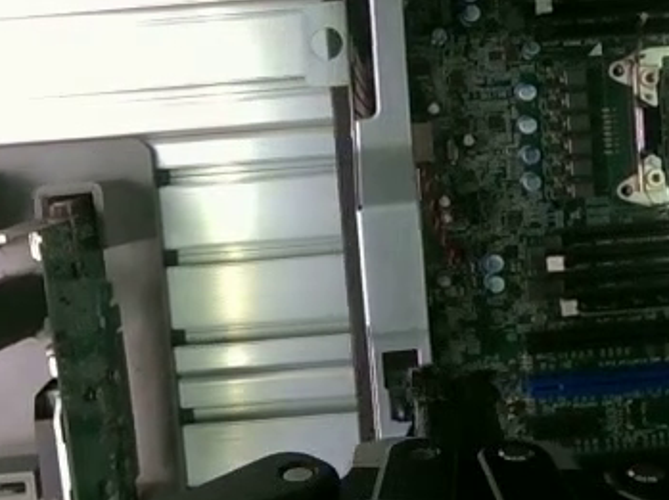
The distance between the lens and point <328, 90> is 36.3cm.
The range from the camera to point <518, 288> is 35.0cm.
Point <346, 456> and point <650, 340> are 15.9cm apart.
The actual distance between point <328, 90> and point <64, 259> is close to 14.1cm.
